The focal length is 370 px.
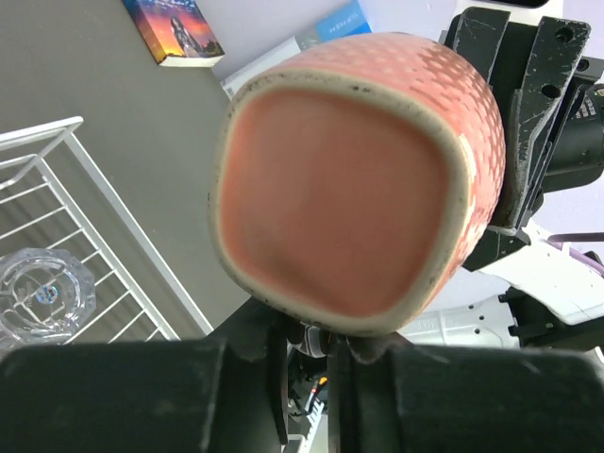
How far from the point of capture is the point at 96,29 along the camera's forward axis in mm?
524

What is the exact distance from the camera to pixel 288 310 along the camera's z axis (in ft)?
0.28

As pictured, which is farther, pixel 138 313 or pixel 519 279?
pixel 138 313

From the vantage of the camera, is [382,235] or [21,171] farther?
[21,171]

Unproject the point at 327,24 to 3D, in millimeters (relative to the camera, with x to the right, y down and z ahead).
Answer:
(38, -362, 653)

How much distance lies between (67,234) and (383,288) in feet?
1.37

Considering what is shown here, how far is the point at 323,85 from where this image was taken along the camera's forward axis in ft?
0.23

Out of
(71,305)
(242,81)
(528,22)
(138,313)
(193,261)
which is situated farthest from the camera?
(242,81)

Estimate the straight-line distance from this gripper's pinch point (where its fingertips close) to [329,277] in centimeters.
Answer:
6.9

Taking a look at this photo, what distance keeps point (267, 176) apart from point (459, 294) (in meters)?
0.72

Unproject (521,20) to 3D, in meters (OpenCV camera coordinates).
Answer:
(0.108, -0.104, 0.184)

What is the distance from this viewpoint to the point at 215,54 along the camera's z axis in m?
0.70

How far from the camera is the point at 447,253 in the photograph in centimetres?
7.2

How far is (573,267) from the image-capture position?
0.36 metres

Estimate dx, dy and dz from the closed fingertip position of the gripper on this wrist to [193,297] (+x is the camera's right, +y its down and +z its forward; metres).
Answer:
(-0.155, 0.077, 0.353)

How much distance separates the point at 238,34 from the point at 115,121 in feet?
1.15

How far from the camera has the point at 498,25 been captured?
171 millimetres

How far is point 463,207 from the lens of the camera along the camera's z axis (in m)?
0.07

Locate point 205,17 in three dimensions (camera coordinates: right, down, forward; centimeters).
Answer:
(-20.3, -41.9, 73.0)

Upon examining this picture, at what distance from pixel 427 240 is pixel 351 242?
0.60 inches

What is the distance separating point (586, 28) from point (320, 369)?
1.825ft

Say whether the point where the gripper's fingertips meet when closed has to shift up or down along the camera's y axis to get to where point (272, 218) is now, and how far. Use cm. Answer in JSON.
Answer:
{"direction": "up", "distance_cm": 2.1}

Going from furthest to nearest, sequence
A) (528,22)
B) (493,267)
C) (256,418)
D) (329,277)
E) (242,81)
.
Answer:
1. (242,81)
2. (493,267)
3. (528,22)
4. (329,277)
5. (256,418)

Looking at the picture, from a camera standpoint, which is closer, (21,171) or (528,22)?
(528,22)

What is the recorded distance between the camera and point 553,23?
0.17m

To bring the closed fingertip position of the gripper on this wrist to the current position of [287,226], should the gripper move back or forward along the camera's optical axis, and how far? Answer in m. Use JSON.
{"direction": "back", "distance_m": 0.068}

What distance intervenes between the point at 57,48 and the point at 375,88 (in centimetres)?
54.9
